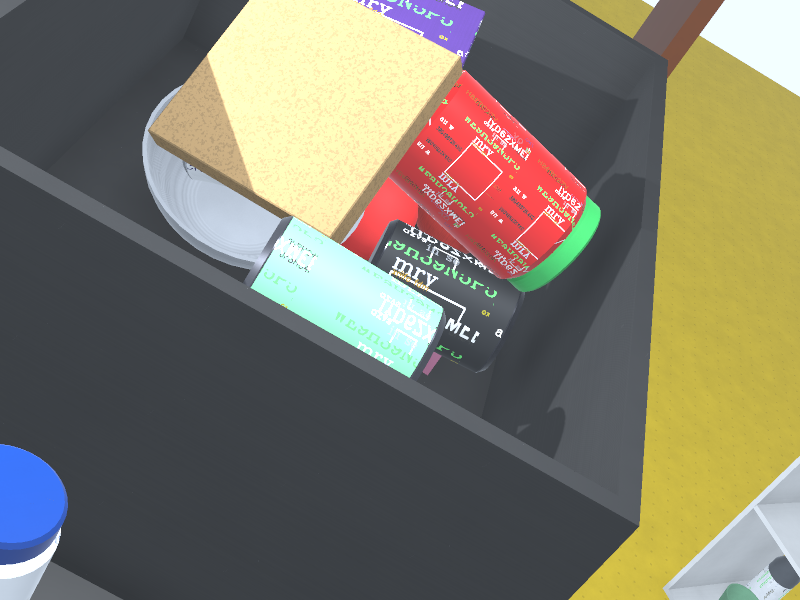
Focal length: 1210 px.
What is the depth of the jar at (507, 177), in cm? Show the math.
Physical size ≈ 8.5 cm
Endpoints: (453, 236), (539, 143)
Size in the image = √((539 − 453)² + (236 − 143)²) = 127 px
Depth = focal length × physical size / size in the image = 1210 × 8.5 / 127 = 81.0 cm
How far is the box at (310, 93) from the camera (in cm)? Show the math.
Physical size ≈ 14.0 cm
Endpoints: (239, 193), (370, 10)
Size in the image = √((370 − 239)² + (193 − 10)²) = 225 px
Depth = focal length × physical size / size in the image = 1210 × 14.0 / 225 = 75.3 cm
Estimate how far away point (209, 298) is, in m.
0.542
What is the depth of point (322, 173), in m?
0.708
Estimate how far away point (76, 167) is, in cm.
91.3
